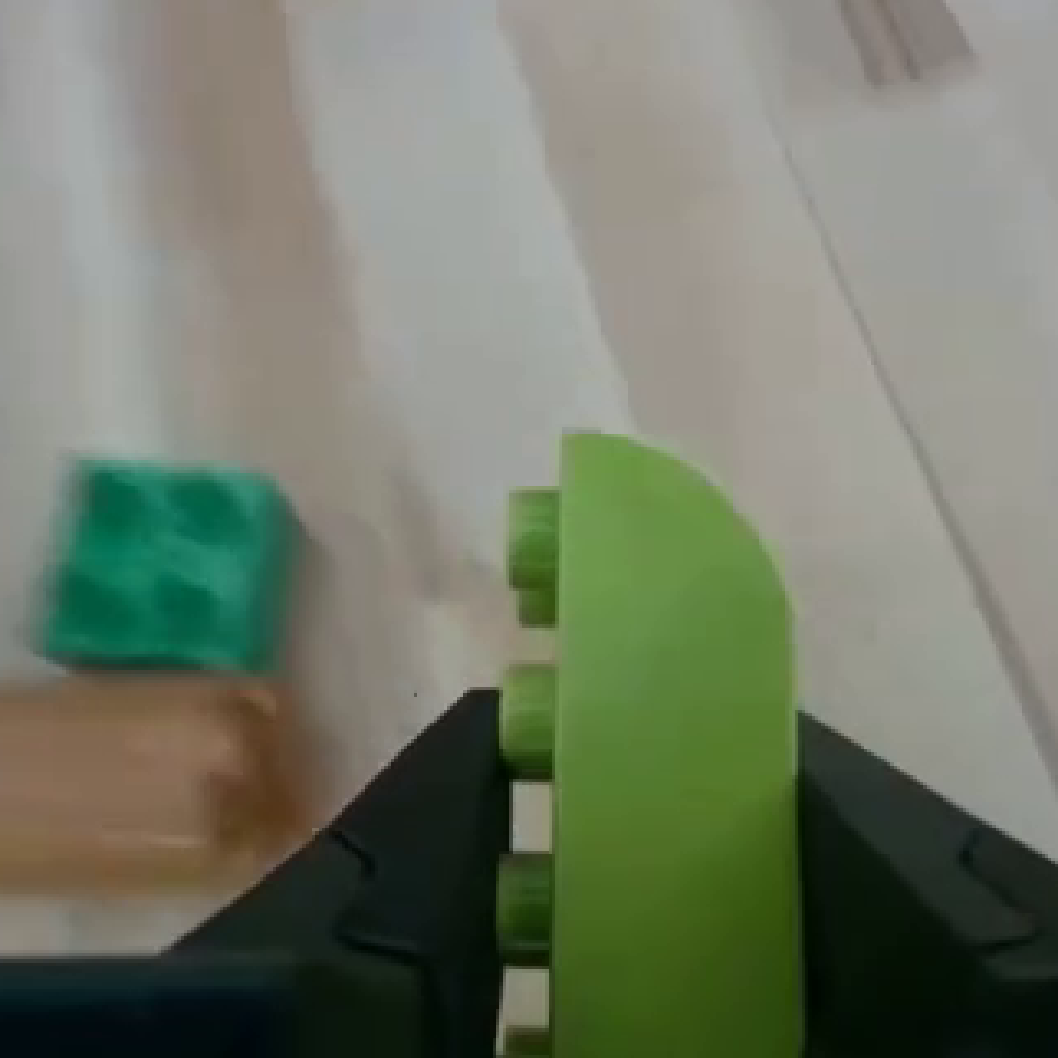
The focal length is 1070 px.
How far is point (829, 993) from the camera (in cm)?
7.6
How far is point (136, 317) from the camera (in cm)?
20.7
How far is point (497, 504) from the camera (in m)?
0.186
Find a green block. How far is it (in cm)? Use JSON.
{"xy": [169, 579], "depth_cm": 16.0}
